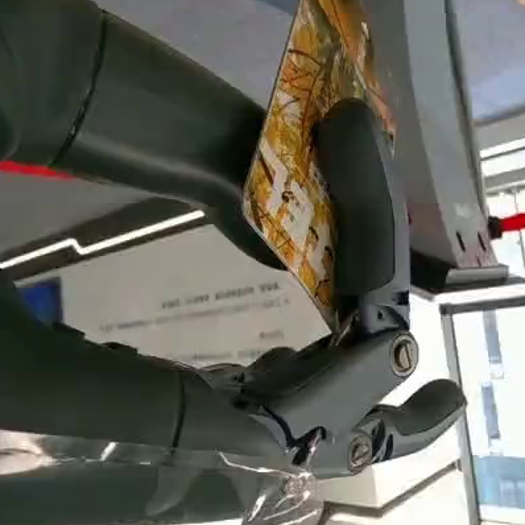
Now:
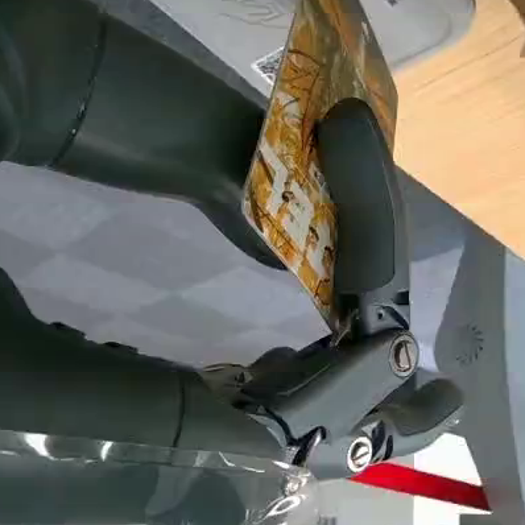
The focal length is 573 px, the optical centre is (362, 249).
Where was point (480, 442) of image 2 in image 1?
[397, 166]
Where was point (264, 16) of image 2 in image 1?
out of view
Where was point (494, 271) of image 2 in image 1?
[394, 2]
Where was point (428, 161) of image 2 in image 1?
out of view
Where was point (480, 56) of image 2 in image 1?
out of view
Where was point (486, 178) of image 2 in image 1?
out of view
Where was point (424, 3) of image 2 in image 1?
out of view
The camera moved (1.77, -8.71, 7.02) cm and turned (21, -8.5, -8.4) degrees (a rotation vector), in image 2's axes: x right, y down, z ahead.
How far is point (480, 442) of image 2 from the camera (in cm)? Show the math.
Same point in image 1: (397, 166)
Lens distortion: small
Without the rotation = (397, 166) rotated by (-21, 8.5, 8.4) degrees = (482, 392)
Disparity in y = 392 - 442 = -50 px
Pixels from centre = 392 - 249 = 143 px
Depth = (focal length * move down - pixels from centre * move ahead) / disparity = (573 * (-8.71) - 143 * 7.02) / (-50) = (-4990.83 - 1003.86) / (-50) = -5994.69 / (-50) = 119.9 cm
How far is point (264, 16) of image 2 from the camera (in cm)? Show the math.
Same point in image 1: out of view, so can't triangulate
Estimated depth: about 18.9 cm
